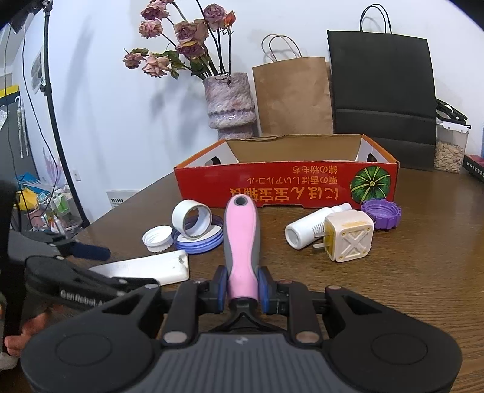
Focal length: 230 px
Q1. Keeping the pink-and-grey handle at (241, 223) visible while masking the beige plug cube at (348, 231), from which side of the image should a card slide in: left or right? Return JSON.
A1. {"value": "right"}

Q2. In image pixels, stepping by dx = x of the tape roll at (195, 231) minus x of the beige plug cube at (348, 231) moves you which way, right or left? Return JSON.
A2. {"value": "left"}

